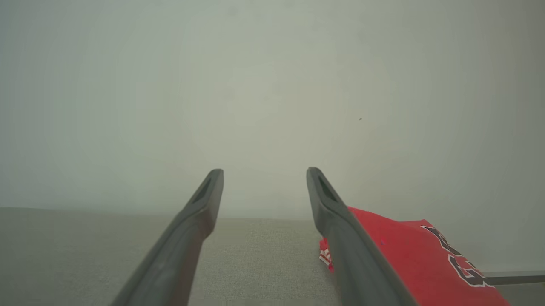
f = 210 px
**dist pixel [443, 74] to pixel [497, 167], in centimetres?**
Around 31.2 centimeters

**dist pixel [442, 200] to pixel [282, 44], in centimetres?**
Around 60.7 centimeters

**dist pixel [272, 75] to pixel [349, 129], in centimetres?**
Around 23.4 centimeters

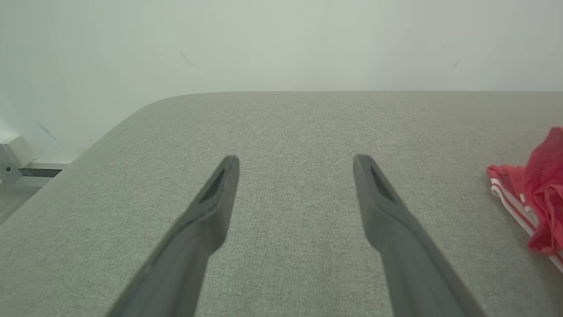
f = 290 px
**dist pixel [359, 131] to pixel [353, 13], in centimetres?**
Around 35.3 centimeters

**dist pixel [179, 90] to pixel [427, 288], in centimetres?**
Around 72.5 centimeters

**dist pixel [441, 153] to pixel [350, 300], in centimetres?**
Around 18.6 centimeters

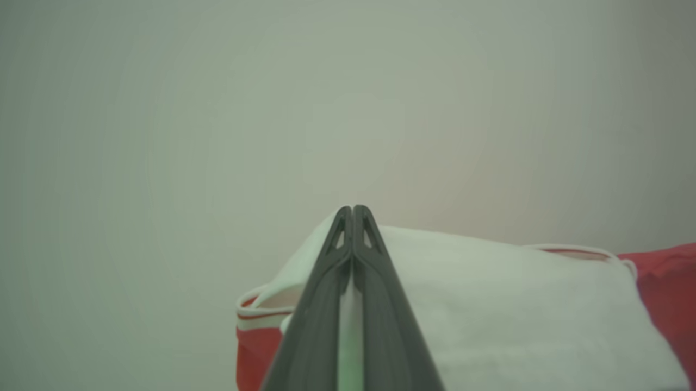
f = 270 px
**dist pixel [457, 150] to pixel [174, 90], in centimetres?**
Around 40.1 centimeters

**dist pixel [287, 100] to pixel [157, 168], in centimetres?**
Around 18.8 centimeters

**dist pixel [153, 116] to pixel [244, 213], in centimetres?**
Around 16.3 centimeters

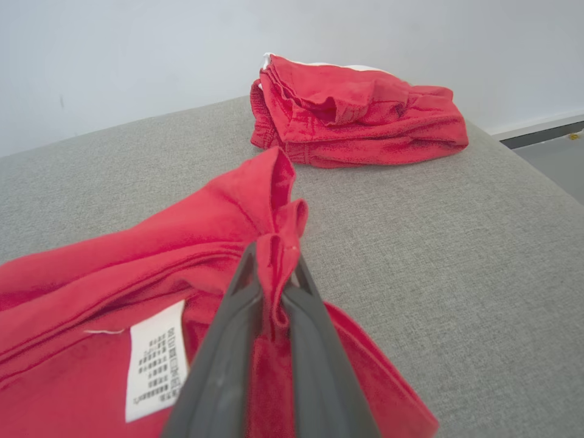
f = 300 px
**dist pixel [446, 154] to pixel [171, 140], in centimetres?**
Around 25.9 centimeters

**dist pixel [449, 212] to pixel [482, 53], in centimetres?**
Around 56.6 centimeters

**dist pixel [330, 201] to pixel [452, 281], in centimetres?**
Around 9.4 centimeters

